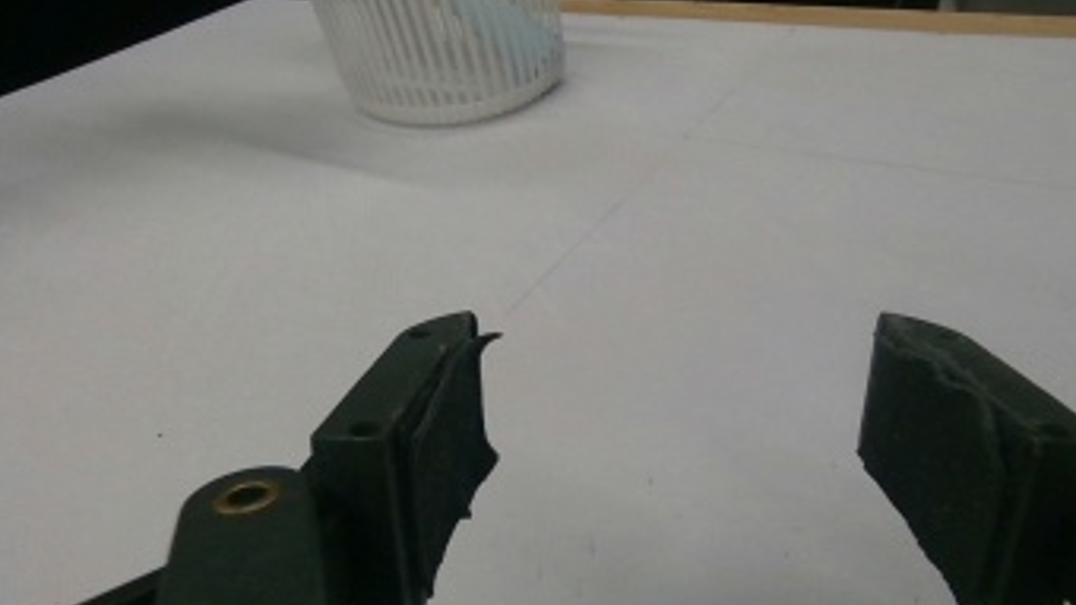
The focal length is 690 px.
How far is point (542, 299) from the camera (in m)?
0.234
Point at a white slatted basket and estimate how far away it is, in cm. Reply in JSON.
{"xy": [444, 39], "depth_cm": 31.4}
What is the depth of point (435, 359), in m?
0.084
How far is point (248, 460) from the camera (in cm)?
19.5
